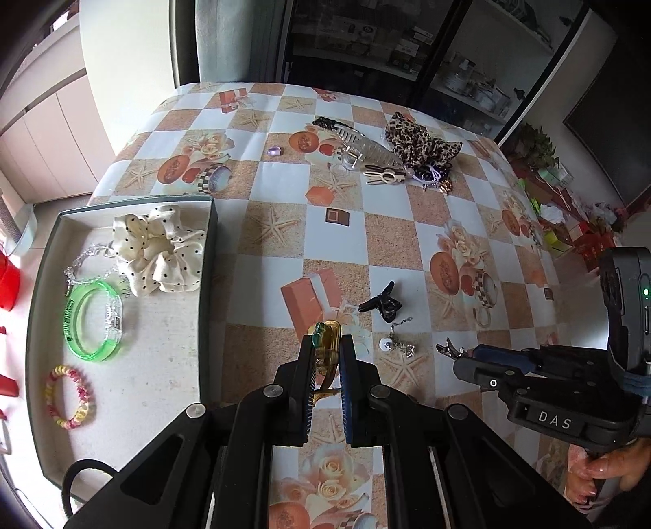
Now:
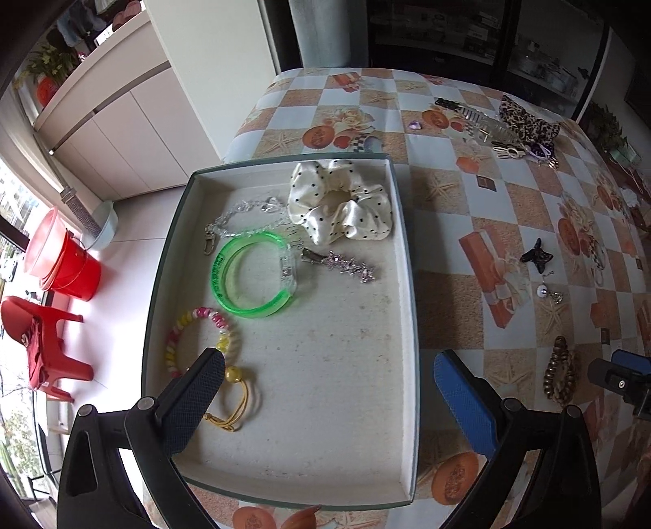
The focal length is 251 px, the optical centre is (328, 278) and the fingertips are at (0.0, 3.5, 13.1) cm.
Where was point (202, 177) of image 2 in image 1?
[66, 217]
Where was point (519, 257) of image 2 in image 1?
[359, 305]
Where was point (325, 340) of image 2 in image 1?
[142, 387]
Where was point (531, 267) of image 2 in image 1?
[377, 316]
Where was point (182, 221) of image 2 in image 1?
[48, 264]
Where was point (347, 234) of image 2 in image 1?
[159, 286]
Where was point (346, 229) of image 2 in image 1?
[156, 283]
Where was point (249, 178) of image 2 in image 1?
[102, 219]
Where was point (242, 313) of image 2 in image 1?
[85, 357]
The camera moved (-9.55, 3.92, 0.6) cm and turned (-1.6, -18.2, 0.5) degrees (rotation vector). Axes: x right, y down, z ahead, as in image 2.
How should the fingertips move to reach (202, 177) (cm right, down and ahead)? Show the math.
Same point in image 1: (66, 217)
Lens distortion: too large to triangulate
Depth ≈ 23.6 cm
Right of the camera ≈ -13.9 cm
Down from the camera ≈ -11.1 cm
Offset = (right, down, depth) − fingertips = (-13.9, -11.1, 23.6) − (0.0, 3.5, 13.1) = (-13.9, -14.6, 10.5) cm
Would closing now pinch that exact spot? no
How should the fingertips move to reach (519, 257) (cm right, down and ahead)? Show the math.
Same point in image 1: (359, 305)
Lens distortion: too large to triangulate
Depth ≈ 20.2 cm
Right of the camera ≈ 19.5 cm
Down from the camera ≈ -2.1 cm
Offset = (right, down, depth) − fingertips = (19.5, -2.1, 20.2) − (0.0, 3.5, 13.1) = (19.5, -5.6, 7.1) cm
Would closing now pinch that exact spot? no
